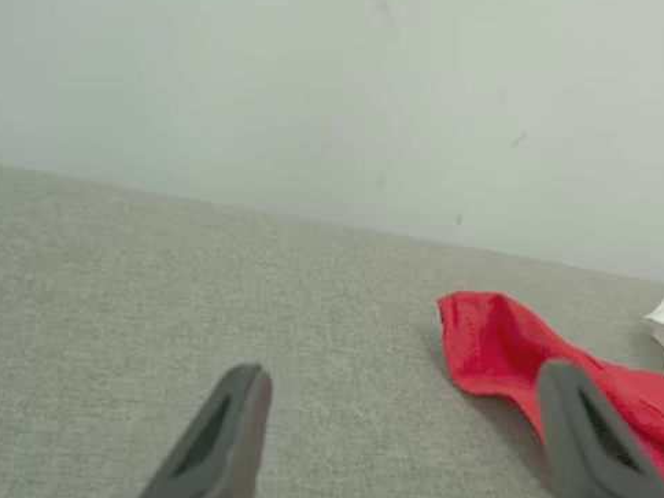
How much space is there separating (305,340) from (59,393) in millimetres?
81

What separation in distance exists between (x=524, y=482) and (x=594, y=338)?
0.387 feet

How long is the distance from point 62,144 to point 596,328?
0.435 metres

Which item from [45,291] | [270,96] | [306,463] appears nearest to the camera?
[306,463]

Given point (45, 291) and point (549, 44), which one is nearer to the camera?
point (45, 291)

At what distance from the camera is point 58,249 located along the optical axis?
10.38 inches

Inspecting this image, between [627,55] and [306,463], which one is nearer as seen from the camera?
[306,463]

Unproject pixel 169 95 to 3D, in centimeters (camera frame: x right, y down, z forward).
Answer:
(-12.7, -11.9, 54.1)

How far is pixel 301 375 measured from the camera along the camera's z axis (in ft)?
0.727

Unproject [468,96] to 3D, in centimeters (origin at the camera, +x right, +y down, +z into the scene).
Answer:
(11.4, -12.7, 56.7)

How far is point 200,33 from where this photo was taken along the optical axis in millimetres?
519

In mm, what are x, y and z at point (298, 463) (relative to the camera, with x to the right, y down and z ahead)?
(-10, 61, 189)

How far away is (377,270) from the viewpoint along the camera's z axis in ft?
0.989

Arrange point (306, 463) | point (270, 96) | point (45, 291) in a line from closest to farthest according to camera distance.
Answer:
point (306, 463) < point (45, 291) < point (270, 96)

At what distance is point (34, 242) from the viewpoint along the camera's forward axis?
0.266 meters

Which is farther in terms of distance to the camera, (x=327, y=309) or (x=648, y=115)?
(x=648, y=115)

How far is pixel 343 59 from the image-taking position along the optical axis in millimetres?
540

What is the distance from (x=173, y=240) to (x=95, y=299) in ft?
0.179

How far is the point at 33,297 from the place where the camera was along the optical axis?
23.5cm

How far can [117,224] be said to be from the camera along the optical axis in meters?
0.291

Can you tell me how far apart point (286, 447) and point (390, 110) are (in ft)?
1.361

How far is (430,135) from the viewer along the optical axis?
1.908 ft

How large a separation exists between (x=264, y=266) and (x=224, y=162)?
0.308m
